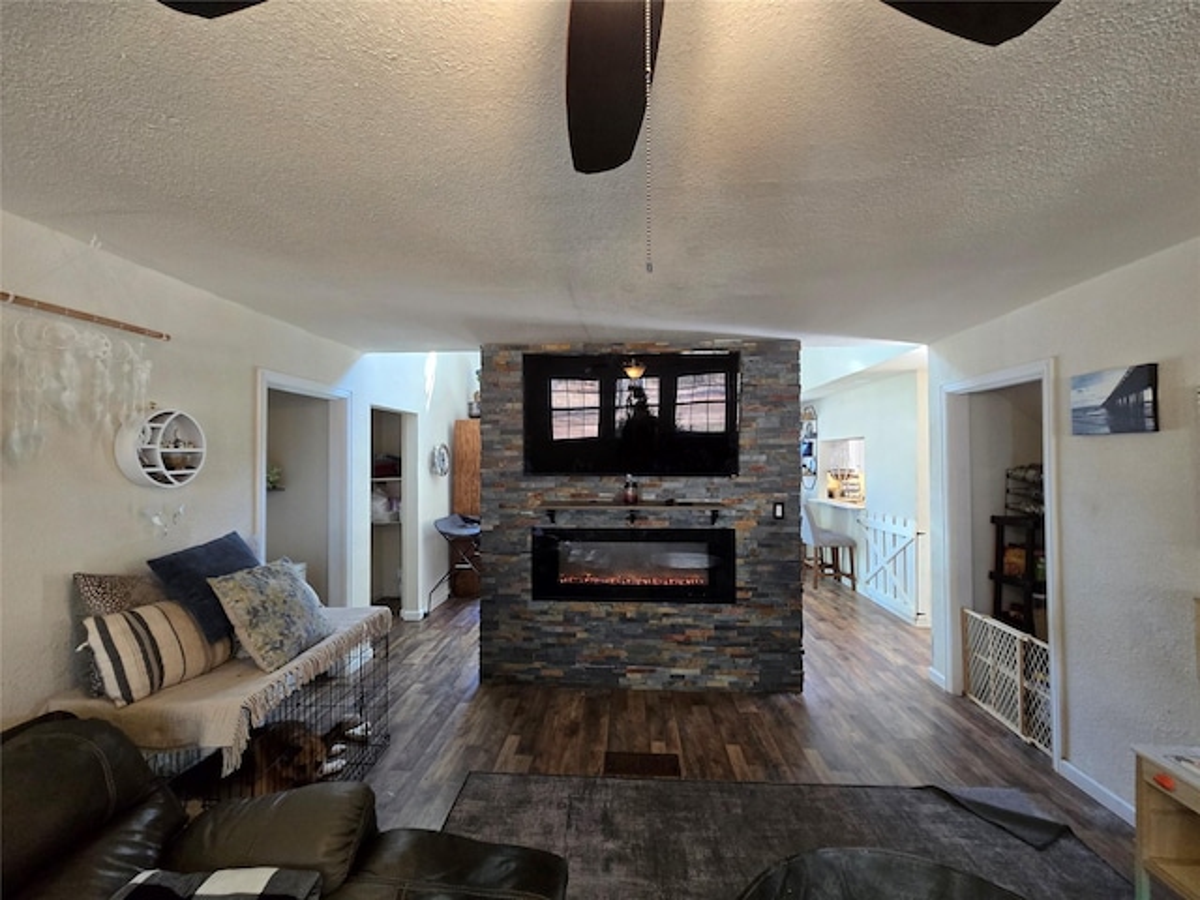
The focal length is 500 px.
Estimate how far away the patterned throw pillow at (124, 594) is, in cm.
185.2
